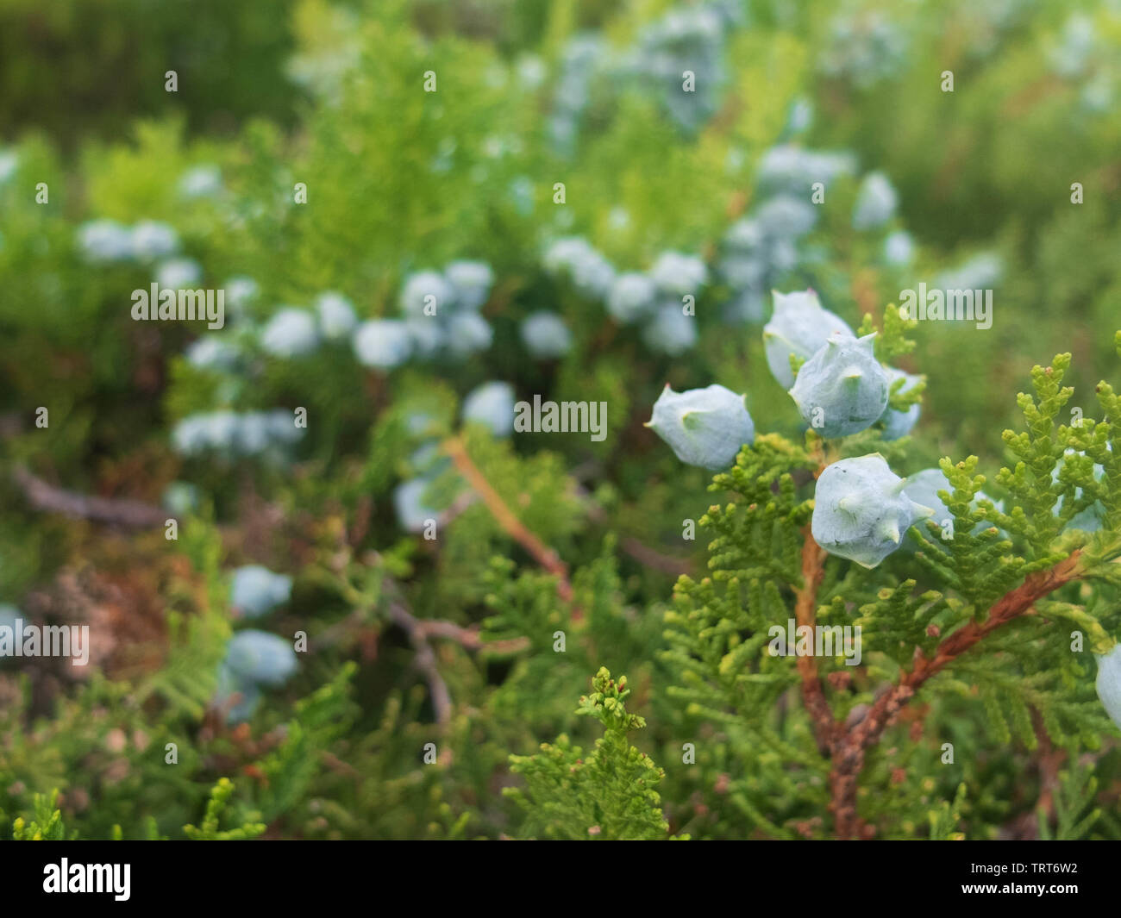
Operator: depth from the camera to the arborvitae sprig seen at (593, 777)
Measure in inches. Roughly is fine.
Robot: Approximately 8 inches.
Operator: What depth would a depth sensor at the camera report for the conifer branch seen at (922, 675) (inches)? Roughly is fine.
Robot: Around 9 inches.
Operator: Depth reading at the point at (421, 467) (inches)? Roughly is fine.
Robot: That's 13 inches.
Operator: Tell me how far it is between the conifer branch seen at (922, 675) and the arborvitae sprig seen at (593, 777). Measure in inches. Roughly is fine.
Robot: About 2 inches apart.
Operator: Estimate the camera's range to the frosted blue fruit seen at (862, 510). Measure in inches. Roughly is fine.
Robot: The frosted blue fruit seen at (862, 510) sits about 8 inches away.
